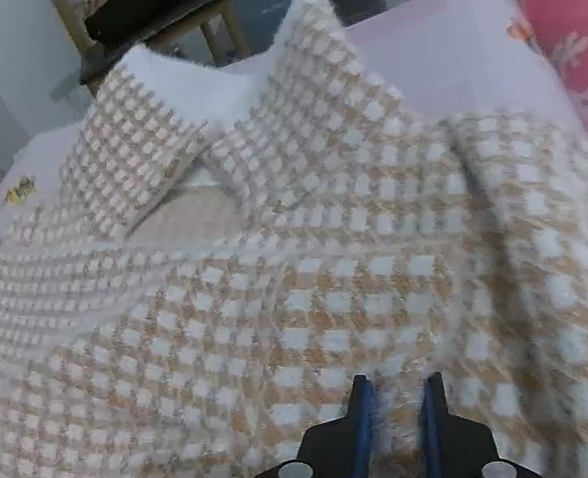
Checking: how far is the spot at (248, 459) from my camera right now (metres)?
In camera coordinates, the spot at (248, 459) has a depth of 0.127 meters.

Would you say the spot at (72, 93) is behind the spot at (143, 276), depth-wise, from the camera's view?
Yes

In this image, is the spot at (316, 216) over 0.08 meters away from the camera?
Yes

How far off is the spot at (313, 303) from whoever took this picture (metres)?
From the viewpoint of this photo, the spot at (313, 303) is 0.148 meters away.

